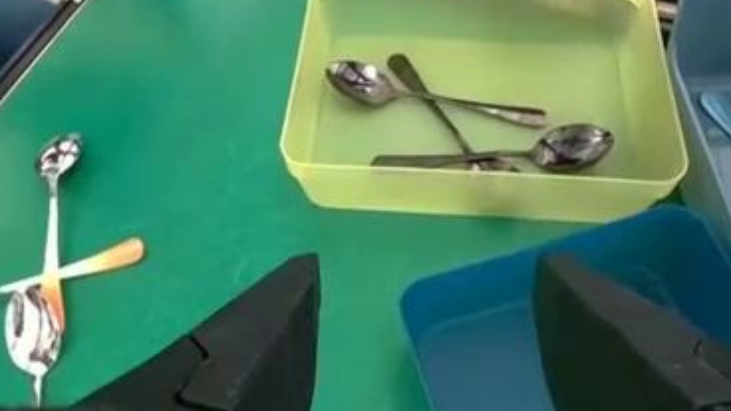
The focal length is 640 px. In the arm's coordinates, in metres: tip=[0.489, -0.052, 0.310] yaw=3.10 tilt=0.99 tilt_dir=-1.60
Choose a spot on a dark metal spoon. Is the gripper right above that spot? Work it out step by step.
Dark metal spoon: at (402, 68)
Where the gripper would land: below the image
Gap right in the image ≈ 0.017 m
Gap up in the image ≈ 0.326 m
Image right, in the arm's axes = (cos(yaw), sin(yaw)) = (cos(3.10), sin(3.10)) = (-0.999, 0.042)
Image up, in the arm's axes = (-sin(yaw), cos(yaw)) = (-0.042, -0.999)
Move = gap right · image right + gap up · image up = 0.017 · (-0.999, 0.042) + 0.326 · (-0.042, -0.999) = (-0.031, -0.325) m
Goal = tip + move = (0.489, -0.052) + (-0.031, -0.325) = (0.458, -0.377) m
Length of the move = √((-0.031)² + (-0.325)²) = 0.326 m
Lined up (within 0.02 m)? 0.326 ≥ 0.02, so no
